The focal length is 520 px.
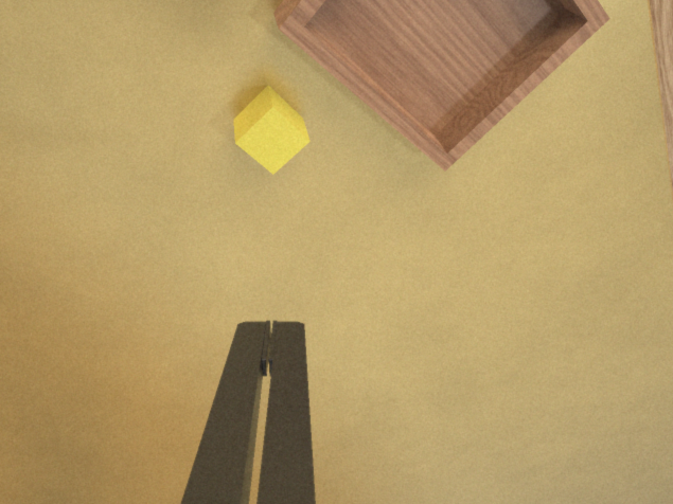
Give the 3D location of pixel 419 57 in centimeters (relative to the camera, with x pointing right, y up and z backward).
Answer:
(3.6, 8.5, -22.8)

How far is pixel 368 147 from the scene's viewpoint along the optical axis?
0.256 m

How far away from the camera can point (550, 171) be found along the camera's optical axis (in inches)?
11.28

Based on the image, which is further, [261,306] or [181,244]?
[261,306]

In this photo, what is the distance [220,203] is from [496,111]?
0.451 ft

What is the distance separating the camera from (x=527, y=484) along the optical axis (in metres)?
0.553

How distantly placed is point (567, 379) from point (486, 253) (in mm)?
181

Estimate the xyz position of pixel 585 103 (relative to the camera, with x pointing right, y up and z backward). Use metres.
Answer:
(0.124, 0.074, -0.263)

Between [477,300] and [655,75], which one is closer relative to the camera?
[655,75]

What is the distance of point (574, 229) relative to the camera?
1.046ft

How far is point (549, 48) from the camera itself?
0.223 meters

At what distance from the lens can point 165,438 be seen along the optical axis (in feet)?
1.253

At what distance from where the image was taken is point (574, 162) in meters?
0.286

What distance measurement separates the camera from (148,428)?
37.0 cm

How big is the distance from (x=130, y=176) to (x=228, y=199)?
47 mm

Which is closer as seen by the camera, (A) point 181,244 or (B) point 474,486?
(A) point 181,244

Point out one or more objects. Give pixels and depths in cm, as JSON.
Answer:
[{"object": "tray", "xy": [441, 42], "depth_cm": 22.6}, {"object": "cube", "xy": [270, 130], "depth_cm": 21.6}]

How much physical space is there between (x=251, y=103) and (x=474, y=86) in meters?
0.102
